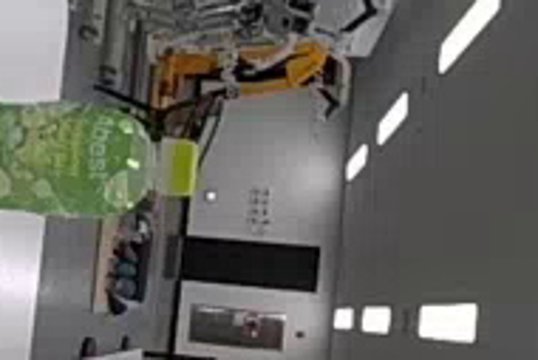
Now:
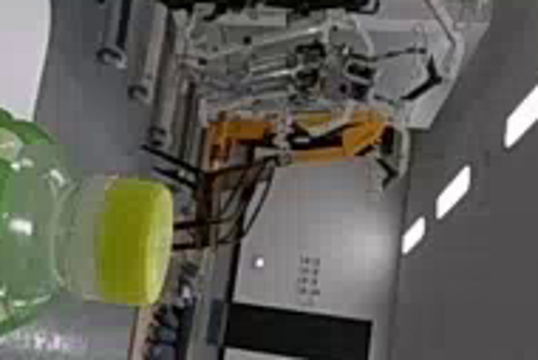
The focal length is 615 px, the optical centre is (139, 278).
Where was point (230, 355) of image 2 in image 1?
[186, 287]
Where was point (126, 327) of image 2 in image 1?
[88, 265]
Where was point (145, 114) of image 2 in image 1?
[96, 54]
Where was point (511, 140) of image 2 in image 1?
[444, 67]
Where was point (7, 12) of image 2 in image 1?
[43, 14]
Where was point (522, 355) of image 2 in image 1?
[454, 270]
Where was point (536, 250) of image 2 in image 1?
[466, 172]
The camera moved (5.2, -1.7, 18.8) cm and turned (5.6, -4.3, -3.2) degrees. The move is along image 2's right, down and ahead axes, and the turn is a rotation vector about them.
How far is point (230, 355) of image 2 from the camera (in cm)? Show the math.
Match in image 1: (186, 287)
Lens distortion: small
With the camera's turn undone = (186, 287) rotated by (-5.6, 4.3, 3.2) degrees = (231, 352)
Disparity in y = 352 - 355 = -3 px, too small to triangulate
Estimated depth ~ 796.9 cm
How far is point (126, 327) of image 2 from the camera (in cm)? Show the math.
Match in image 1: (88, 265)
Lens distortion: small
With the camera's turn undone = (88, 265) rotated by (-5.6, 4.3, 3.2) degrees = (133, 324)
Disparity in x = 133 - 126 = 7 px, too small to triangulate
Estimated depth ~ 413.9 cm
